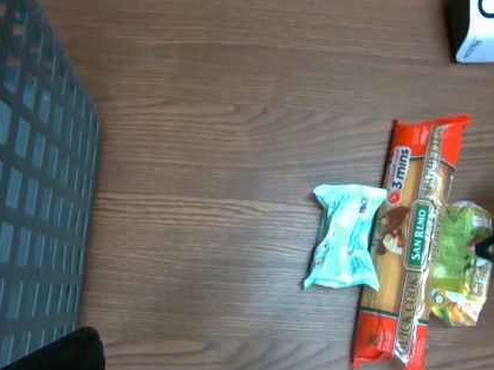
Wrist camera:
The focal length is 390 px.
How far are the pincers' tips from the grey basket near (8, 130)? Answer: 0.266 m.
